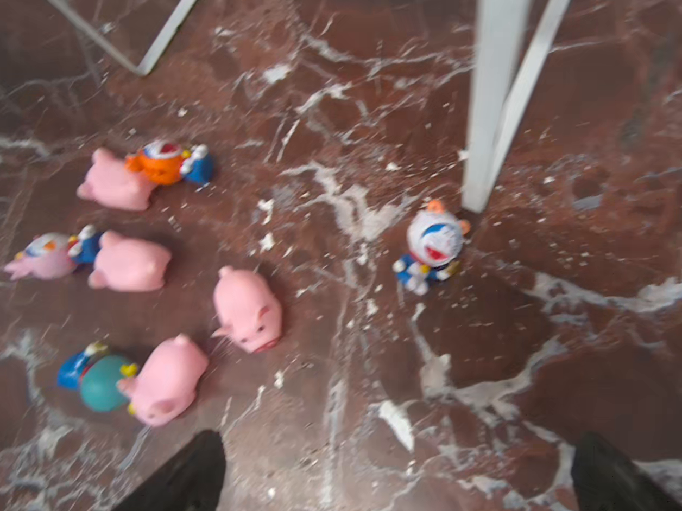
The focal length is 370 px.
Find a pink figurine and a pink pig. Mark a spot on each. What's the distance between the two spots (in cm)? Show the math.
Pink figurine: at (249, 309), depth ≈ 20.9 cm
Pink pig: at (162, 390), depth ≈ 20.8 cm
Gap in the image plane ≈ 6.5 cm
Depth gap = 20.9 − 20.8 = 0.1 cm
Straight-line distance = √(gap in the image plane² + depth gap²) = √(6.5² + 0.1²) = 6.5 cm
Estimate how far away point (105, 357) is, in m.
0.221
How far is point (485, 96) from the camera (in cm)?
12.4
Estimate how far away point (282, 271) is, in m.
0.238
